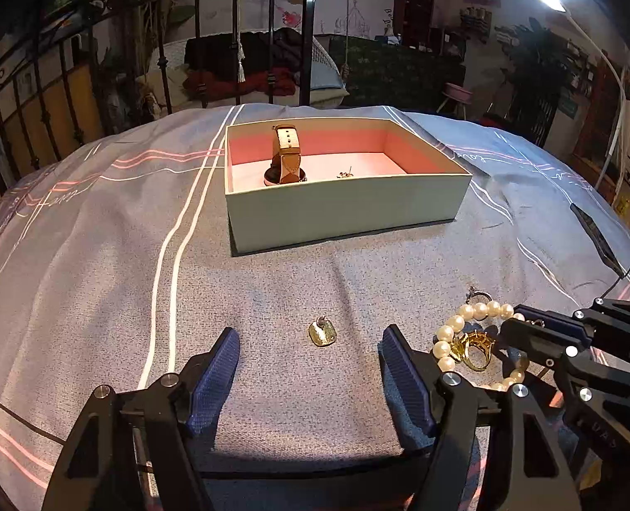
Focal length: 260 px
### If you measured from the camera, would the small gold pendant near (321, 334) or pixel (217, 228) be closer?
The small gold pendant near (321, 334)

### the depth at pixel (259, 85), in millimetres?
Roughly 1111 mm

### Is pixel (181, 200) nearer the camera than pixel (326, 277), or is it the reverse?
Pixel (326, 277)

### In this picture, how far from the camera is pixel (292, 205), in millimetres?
Roughly 157 mm

